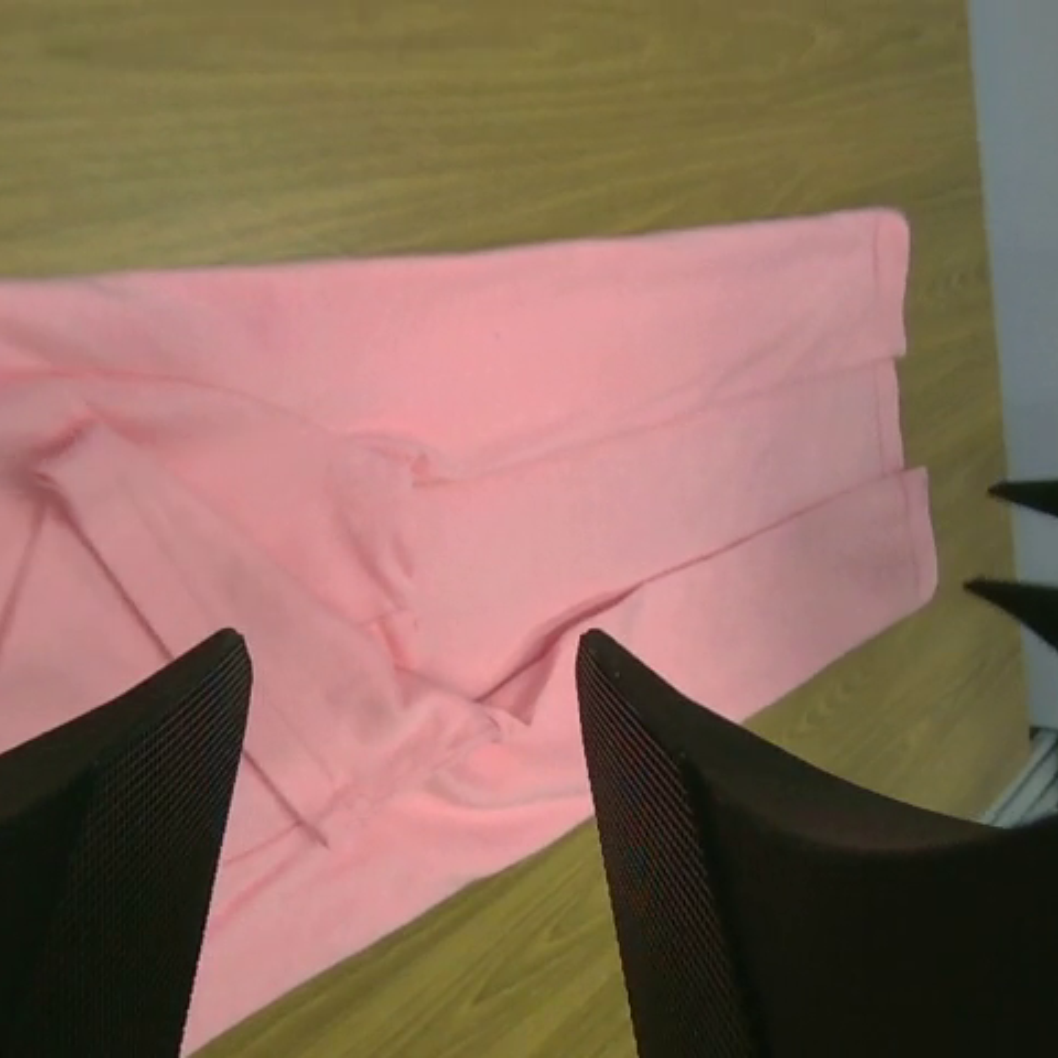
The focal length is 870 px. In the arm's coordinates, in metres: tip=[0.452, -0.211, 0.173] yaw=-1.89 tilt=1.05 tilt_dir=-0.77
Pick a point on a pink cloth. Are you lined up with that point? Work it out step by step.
Pink cloth: pixel (411, 472)
Where the gripper would land, going straight down: (143, 598)
Error right in the picture ≈ 0.096 m
Error up in the picture ≈ 0.043 m
Picture right, in the arm's axes = (cos(yaw), sin(yaw)) = (cos(-1.89), sin(-1.89)) = (-0.314, -0.949)
Picture up, in the arm's axes = (-sin(yaw), cos(yaw)) = (0.949, -0.314)
Move = error right × picture right + error up × picture up = 0.096 × (-0.314, -0.949) + 0.043 × (0.949, -0.314) = (0.011, -0.105) m
Goal = tip + move = (0.452, -0.211) + (0.011, -0.105) = (0.463, -0.316) m
Length of the move = √(0.011² + (-0.105)²) = 0.106 m
Lined up (within 0.02 m)? 0.106 ≥ 0.02, so no
